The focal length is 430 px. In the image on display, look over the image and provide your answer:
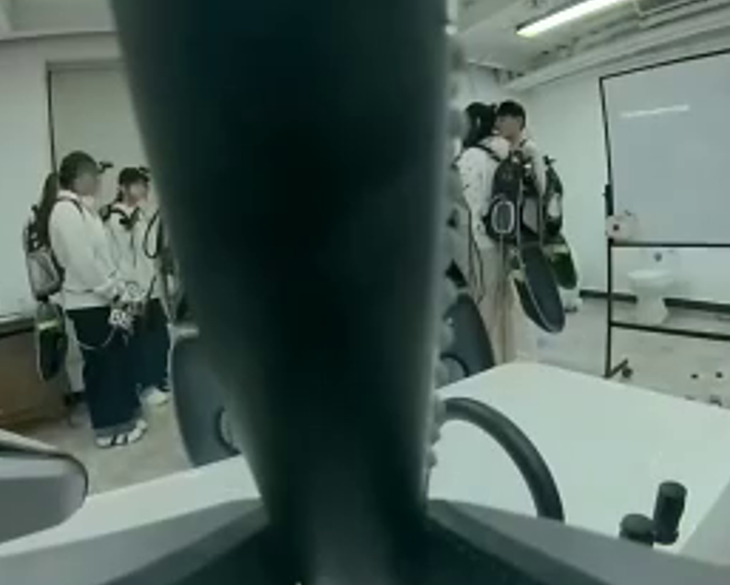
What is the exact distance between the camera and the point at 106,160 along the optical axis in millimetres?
2739

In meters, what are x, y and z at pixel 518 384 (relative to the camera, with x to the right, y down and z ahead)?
(0.420, 0.253, 1.127)

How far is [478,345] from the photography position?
1.43 m

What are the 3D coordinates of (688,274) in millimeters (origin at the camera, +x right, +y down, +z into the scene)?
(2736, -158, 3141)

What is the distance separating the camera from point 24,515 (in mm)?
116

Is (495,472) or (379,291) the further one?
(495,472)

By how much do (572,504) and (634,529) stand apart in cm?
20.9

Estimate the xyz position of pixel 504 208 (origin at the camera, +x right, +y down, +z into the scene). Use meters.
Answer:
(0.596, -0.360, 1.777)

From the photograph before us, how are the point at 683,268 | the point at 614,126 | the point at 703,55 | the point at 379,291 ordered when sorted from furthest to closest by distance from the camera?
the point at 683,268, the point at 614,126, the point at 703,55, the point at 379,291

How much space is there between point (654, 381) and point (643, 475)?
1.70 m

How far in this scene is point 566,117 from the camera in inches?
154.77

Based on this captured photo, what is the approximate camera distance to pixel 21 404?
2159 millimetres

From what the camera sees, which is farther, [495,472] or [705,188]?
[705,188]

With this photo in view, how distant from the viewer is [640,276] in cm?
324.0

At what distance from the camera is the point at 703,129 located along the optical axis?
155.4 cm

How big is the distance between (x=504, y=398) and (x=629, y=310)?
3126 mm

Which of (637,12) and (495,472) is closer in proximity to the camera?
(495,472)

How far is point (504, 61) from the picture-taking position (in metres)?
4.13

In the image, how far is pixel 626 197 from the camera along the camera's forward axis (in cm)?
190.9

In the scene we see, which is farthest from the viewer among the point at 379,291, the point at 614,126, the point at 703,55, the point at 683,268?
the point at 683,268

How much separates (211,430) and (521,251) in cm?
148.9

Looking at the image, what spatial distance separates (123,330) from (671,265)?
4091mm

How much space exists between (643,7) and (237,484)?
13.013 ft
